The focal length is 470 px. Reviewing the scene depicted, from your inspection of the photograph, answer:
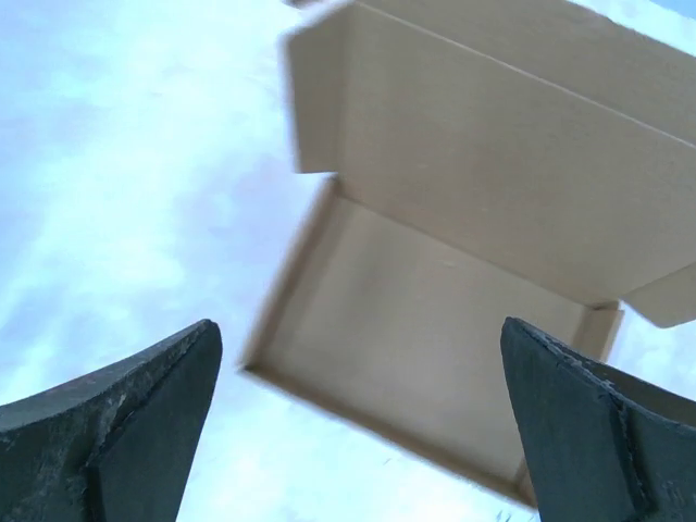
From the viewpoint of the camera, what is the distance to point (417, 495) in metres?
0.29

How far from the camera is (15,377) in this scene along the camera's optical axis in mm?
320

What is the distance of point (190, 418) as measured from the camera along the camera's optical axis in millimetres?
124

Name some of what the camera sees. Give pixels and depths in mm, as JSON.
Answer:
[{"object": "tray", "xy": [423, 327], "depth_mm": 312}, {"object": "upright lid", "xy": [564, 163], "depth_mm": 198}, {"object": "box", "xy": [543, 185], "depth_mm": 217}]

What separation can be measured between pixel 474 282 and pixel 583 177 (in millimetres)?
127

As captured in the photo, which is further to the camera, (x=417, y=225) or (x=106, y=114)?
(x=106, y=114)

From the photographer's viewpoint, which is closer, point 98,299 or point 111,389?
point 111,389

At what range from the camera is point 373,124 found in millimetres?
229

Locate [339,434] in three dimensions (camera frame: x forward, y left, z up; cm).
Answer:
(30.4, 0.5, -11.2)

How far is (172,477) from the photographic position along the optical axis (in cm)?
11.4

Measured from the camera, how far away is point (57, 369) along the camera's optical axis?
31.9 cm

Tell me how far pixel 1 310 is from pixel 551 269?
36.5 centimetres

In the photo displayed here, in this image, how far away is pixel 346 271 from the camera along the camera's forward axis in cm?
32.0

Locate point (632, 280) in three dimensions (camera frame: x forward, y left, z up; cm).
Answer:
(25.4, -16.0, -1.1)

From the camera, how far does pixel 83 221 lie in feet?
1.10

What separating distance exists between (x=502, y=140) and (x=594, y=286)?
5.28 inches

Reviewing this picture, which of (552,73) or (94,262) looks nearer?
(552,73)

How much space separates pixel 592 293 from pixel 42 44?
0.43 m
